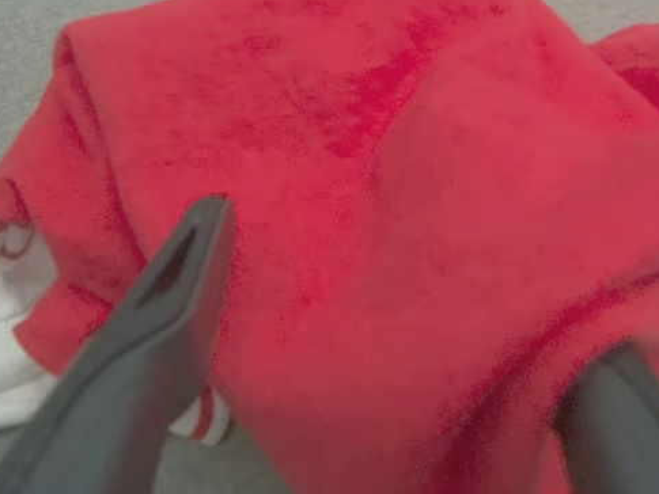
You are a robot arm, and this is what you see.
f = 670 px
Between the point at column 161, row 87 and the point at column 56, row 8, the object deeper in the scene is the point at column 56, row 8.
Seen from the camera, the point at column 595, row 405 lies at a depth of 7.2 centimeters.
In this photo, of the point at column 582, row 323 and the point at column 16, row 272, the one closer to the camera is the point at column 582, row 323.
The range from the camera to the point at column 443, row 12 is 12.8 centimeters.
